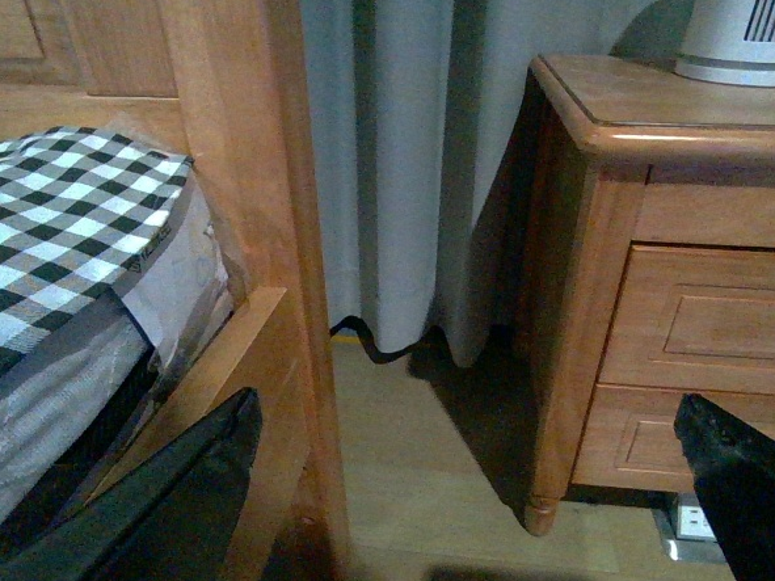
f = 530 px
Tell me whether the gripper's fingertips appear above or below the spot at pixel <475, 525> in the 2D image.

above

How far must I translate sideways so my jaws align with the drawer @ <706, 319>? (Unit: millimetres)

right: 228 millimetres

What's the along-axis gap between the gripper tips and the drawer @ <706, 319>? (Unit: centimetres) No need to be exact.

29 centimetres

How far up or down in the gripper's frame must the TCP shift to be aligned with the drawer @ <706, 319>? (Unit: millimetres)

down: 158 millimetres

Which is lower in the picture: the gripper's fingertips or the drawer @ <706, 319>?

the gripper's fingertips

